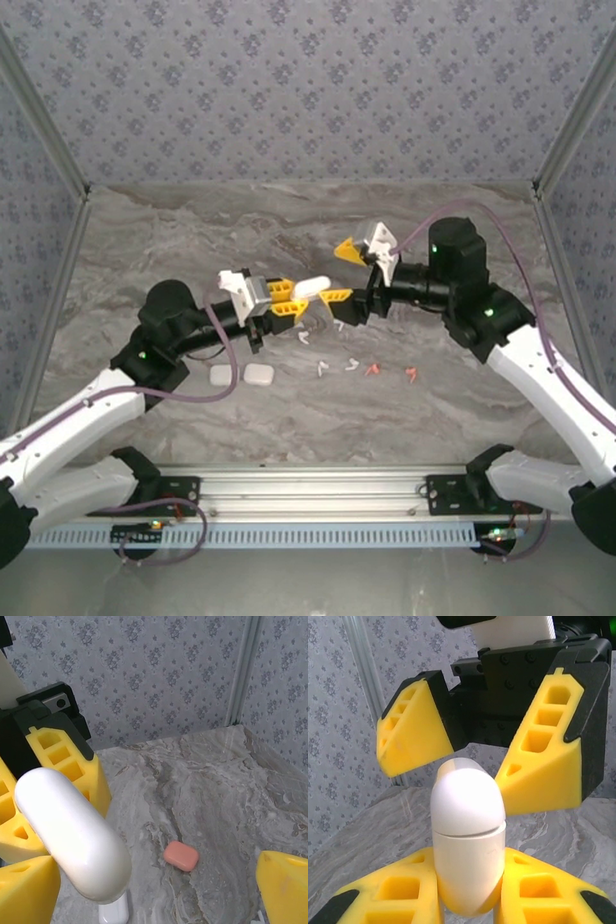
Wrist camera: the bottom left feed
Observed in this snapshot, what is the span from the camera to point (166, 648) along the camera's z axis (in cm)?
68.5

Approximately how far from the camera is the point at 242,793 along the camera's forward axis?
59.2cm

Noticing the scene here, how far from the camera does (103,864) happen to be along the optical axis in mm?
82

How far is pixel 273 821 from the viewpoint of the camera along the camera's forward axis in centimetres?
52.6

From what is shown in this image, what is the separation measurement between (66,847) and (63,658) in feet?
2.100

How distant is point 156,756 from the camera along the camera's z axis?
0.705m

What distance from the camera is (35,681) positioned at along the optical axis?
62.5 cm

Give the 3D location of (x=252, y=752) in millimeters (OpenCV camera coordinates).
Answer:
(286, -51, 725)

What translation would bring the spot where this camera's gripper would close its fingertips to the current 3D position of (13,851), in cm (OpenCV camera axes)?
(-6.4, 0.1, 1.8)

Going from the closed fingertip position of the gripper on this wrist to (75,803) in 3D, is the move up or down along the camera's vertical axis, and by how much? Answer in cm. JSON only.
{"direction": "up", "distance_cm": 2.3}

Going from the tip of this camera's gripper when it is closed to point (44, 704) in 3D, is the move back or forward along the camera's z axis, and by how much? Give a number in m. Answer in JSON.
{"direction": "forward", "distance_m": 0.057}

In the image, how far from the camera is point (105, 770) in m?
0.656

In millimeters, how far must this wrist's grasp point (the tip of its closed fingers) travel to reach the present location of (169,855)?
371

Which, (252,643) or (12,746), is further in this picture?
(252,643)

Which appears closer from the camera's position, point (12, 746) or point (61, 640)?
point (12, 746)

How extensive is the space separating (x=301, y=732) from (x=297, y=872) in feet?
2.254

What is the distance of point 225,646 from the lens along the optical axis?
29.08 inches

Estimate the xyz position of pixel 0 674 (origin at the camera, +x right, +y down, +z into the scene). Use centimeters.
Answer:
(-8.9, -5.5, 14.4)

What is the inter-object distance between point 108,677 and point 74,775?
61.1 cm

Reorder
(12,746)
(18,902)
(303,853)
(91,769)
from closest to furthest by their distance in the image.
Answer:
(18,902) → (91,769) → (12,746) → (303,853)

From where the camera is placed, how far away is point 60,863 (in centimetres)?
8.6

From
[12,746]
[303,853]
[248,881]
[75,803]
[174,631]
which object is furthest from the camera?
[174,631]

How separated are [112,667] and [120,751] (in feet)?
0.744

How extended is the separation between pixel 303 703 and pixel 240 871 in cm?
45.5

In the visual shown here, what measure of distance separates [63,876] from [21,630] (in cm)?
52.8

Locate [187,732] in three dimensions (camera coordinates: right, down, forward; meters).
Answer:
(0.117, -0.133, 0.887)

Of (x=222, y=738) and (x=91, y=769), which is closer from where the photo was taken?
(x=91, y=769)
